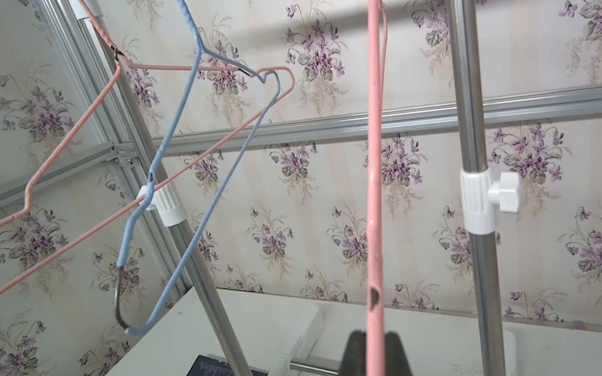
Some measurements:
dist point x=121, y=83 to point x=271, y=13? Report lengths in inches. 12.3 inches
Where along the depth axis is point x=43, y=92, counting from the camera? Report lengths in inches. 31.7 inches
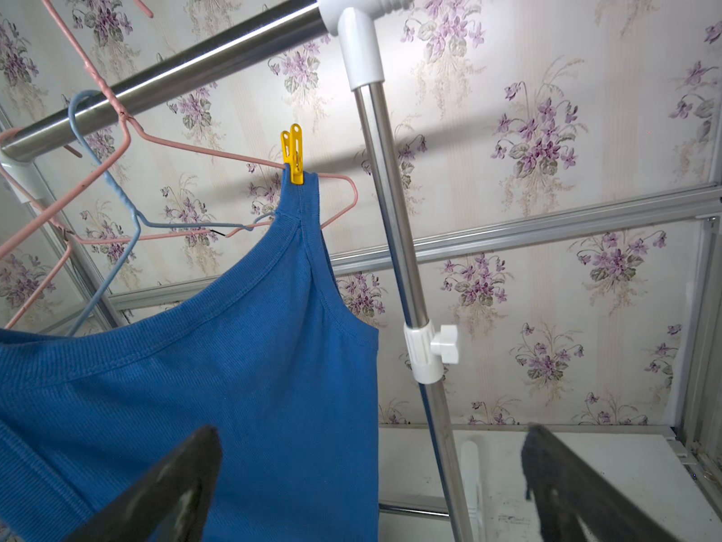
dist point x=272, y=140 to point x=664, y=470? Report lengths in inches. 32.5 inches
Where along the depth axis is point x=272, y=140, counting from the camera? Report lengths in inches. 21.6 inches
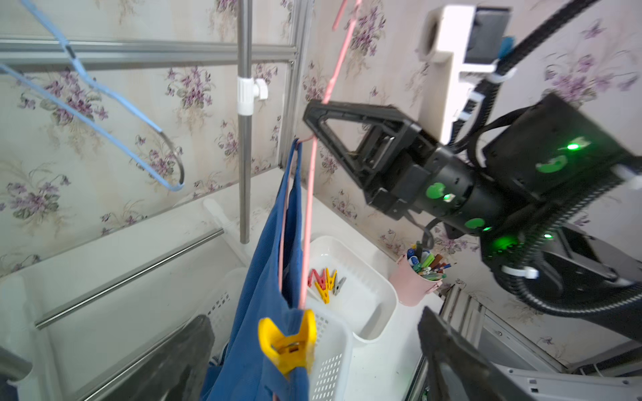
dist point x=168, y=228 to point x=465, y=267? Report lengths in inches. 32.6 inches
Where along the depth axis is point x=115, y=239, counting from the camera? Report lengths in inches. 21.7 inches
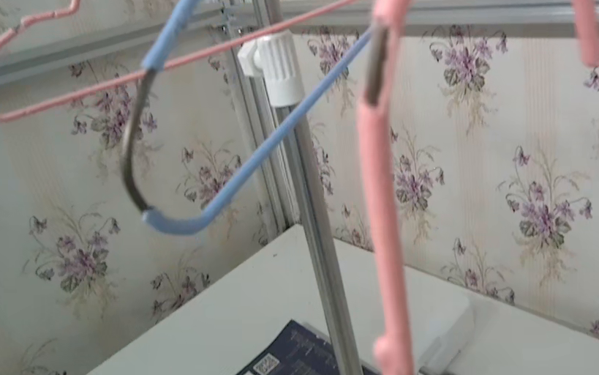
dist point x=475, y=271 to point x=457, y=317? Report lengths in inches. 5.2 inches
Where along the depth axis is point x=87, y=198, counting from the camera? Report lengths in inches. 31.9 inches
